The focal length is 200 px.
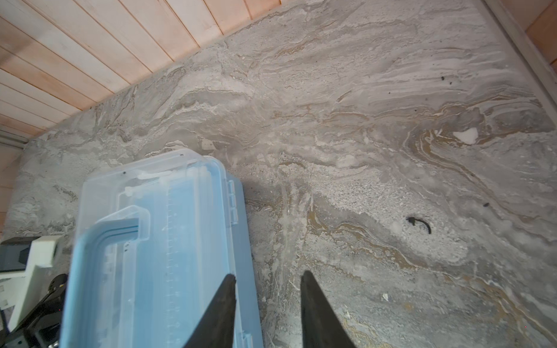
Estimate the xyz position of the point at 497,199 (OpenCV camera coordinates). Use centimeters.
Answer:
(22.3, 2.4, 22.2)

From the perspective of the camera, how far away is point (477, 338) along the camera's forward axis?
0.664 ft

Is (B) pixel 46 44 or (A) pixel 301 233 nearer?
(A) pixel 301 233

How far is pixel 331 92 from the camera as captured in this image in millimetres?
304

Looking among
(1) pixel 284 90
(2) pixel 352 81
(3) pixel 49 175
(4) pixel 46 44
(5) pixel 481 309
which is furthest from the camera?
(3) pixel 49 175

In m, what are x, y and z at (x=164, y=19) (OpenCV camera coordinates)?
(-0.233, -0.297, 0.385)

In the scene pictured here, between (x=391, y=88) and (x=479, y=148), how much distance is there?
0.12 metres

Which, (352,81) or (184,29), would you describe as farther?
(184,29)

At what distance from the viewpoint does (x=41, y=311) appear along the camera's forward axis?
21.6 cm

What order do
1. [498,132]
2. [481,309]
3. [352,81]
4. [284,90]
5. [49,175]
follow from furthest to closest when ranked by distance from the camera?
[49,175], [284,90], [352,81], [498,132], [481,309]

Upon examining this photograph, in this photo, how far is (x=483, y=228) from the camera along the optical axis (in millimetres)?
220

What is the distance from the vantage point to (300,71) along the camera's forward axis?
330mm

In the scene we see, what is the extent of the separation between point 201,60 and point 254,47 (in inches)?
4.87

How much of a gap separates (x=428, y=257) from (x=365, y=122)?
16.4 centimetres

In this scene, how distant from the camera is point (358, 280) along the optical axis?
0.782 ft

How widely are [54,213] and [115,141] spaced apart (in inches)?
9.20

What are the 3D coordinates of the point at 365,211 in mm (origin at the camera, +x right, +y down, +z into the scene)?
(105, 42, 254)

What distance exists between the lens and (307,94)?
31.5cm

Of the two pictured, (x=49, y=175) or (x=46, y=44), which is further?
(x=49, y=175)

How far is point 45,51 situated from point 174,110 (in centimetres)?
31.9

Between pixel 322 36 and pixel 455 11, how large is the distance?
171 millimetres

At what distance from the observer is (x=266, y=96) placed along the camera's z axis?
0.34m

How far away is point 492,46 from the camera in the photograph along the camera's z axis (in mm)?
258
